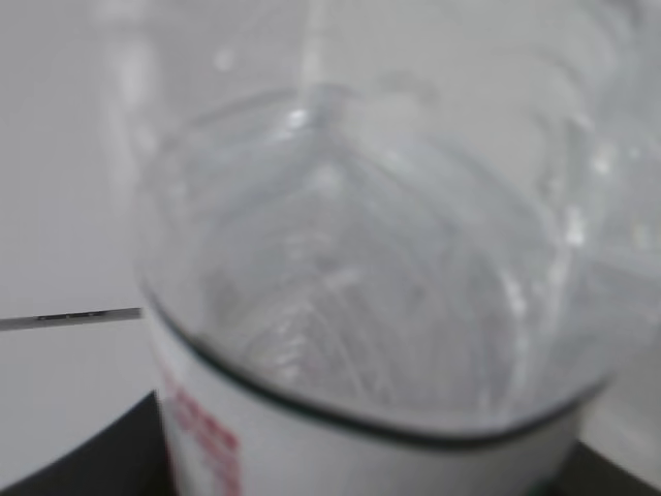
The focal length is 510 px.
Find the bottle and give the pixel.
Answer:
[362, 259]

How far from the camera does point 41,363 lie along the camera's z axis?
326 mm

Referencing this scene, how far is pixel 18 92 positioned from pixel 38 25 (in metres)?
0.04

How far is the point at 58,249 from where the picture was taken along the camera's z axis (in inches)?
12.80

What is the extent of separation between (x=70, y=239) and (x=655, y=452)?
32.8 cm

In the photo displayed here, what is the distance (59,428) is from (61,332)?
0.06 metres

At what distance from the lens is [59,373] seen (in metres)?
0.33

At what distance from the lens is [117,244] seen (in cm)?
33.5

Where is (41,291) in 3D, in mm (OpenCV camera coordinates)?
(-182, 38, 324)

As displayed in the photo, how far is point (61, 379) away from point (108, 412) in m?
0.04

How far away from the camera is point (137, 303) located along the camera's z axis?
1.121ft

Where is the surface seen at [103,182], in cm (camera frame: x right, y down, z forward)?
(-14.7, -3.2, 33.1)

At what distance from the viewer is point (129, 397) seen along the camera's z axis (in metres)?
0.34

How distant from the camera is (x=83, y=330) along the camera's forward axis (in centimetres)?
33.2

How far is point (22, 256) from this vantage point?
1.047 feet
